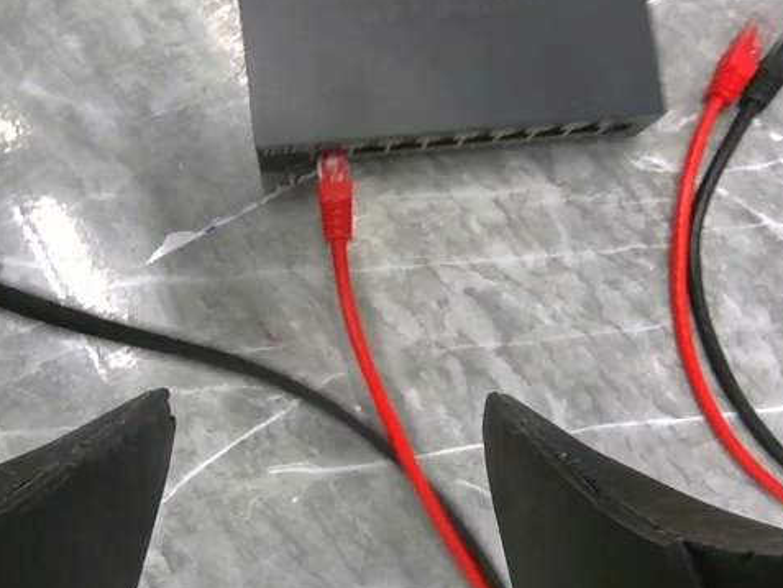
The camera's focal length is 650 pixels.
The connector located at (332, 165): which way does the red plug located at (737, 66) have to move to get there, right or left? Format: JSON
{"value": "left"}
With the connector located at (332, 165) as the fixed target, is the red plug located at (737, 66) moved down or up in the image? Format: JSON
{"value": "down"}
